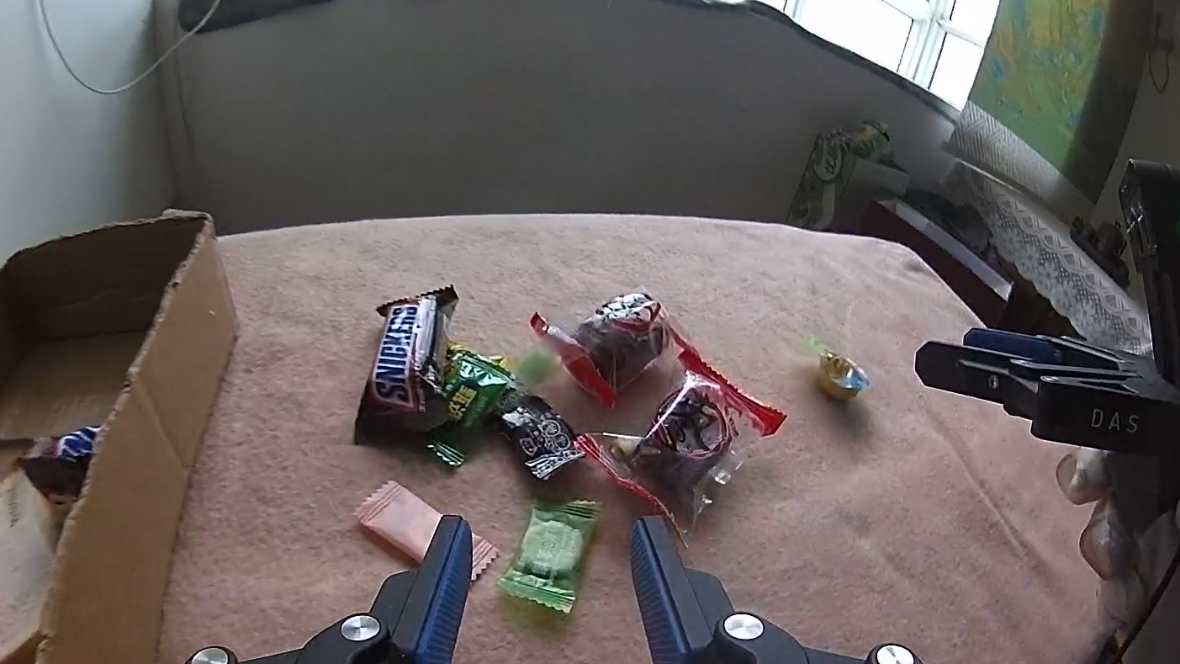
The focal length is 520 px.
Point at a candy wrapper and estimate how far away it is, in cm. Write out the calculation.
Location: (550, 552)
Edge pixels: (521, 537), (582, 558)
Apparent span = sqrt((582 - 521)**2 + (558 - 537)**2) = 65 px
Real span ~ 2.2 cm
Distance = focal length * real span / apparent span = 520 * 2.2 / 65 = 17.6 cm
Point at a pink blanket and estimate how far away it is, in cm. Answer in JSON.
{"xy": [909, 514], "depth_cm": 20.0}
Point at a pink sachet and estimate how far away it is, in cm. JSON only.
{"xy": [395, 514], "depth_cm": 17.3}
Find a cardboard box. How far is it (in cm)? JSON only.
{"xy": [110, 325], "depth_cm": 20.5}
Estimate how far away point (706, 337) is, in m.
0.27
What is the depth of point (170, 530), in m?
0.14
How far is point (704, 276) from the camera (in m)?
0.32
